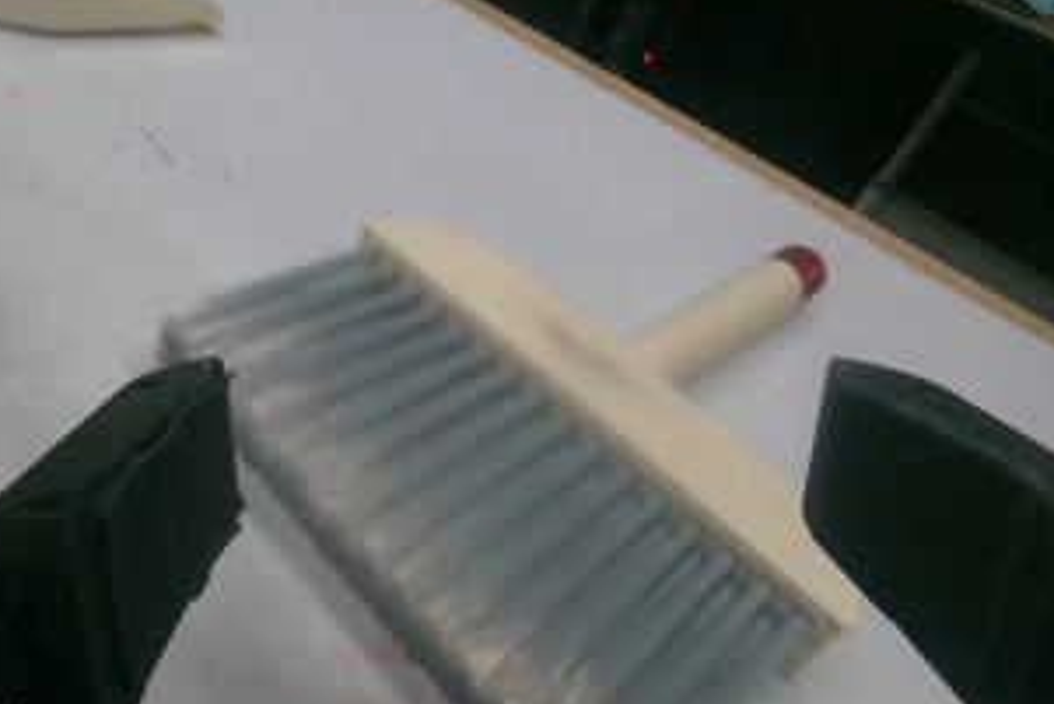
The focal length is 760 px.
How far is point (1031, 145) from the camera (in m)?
1.339
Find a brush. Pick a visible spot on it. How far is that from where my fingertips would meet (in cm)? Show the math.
Where the fingertips would meet: pixel (521, 422), depth ≈ 11.2 cm
Brush: pixel (544, 467), depth ≈ 17.8 cm
Ahead = object depth - fingertip depth = 17.8 - 11.2 = 6.6 cm
Right of the fingertips ≈ 1.1 cm
Down from the fingertips ≈ 1.4 cm
Distance = √(ahead² + right² + down²) = √(6.6² + 1.1² + 1.4²) = 6.8 cm
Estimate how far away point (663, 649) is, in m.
0.151
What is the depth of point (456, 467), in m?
0.172
